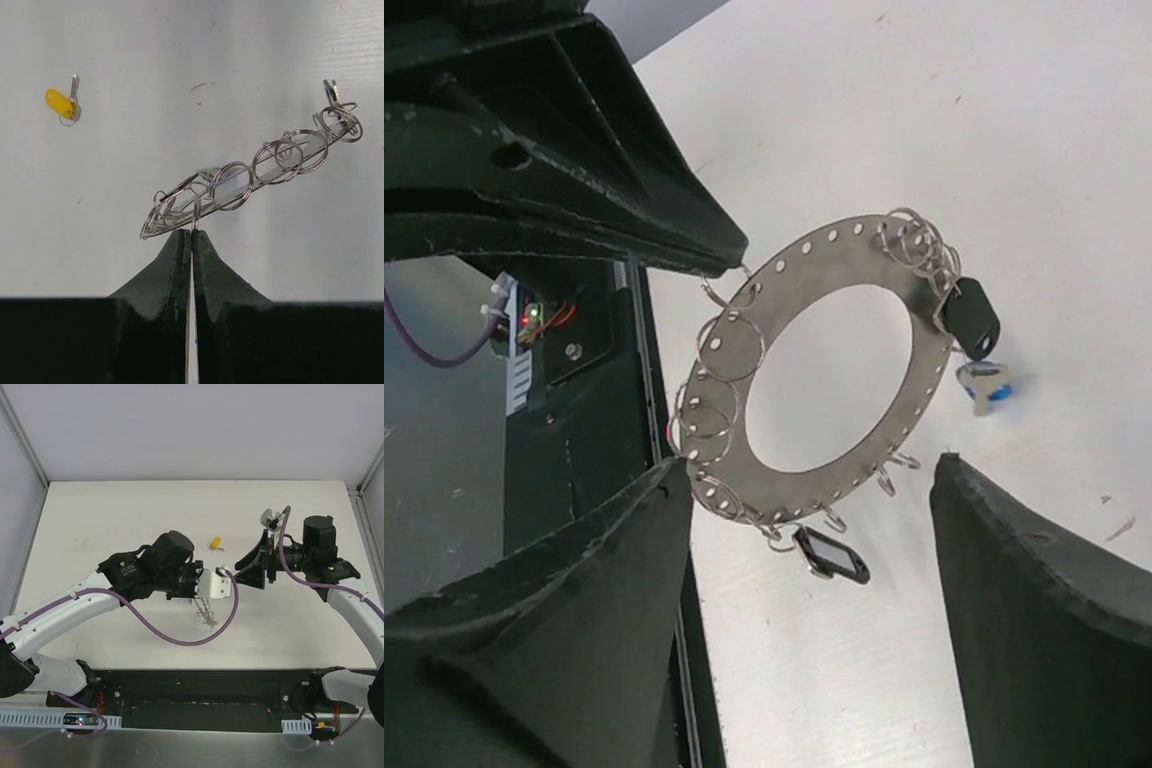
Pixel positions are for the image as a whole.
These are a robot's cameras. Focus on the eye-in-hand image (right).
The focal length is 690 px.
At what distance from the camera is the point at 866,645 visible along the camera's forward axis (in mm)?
353

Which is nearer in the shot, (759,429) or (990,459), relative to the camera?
(990,459)

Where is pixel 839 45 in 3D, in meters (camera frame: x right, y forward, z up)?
(0.061, 0.575, 0.283)

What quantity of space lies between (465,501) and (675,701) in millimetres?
262

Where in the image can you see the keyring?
(840, 255)

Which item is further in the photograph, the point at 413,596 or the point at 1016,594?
the point at 413,596

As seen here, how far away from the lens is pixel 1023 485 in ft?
1.14

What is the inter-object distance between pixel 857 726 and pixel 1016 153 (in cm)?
35.5

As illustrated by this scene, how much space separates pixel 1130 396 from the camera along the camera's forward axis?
33.9 cm

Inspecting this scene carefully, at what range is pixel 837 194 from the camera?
503 millimetres

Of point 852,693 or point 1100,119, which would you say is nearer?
point 852,693

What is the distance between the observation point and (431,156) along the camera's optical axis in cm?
14.9

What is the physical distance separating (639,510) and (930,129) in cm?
44.6

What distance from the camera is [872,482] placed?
0.39m

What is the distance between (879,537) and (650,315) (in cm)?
26.8

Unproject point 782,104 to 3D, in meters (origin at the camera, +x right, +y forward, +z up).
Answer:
(0.013, 0.579, 0.233)

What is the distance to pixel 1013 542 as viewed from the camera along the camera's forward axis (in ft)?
0.30

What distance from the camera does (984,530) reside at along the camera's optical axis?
100mm
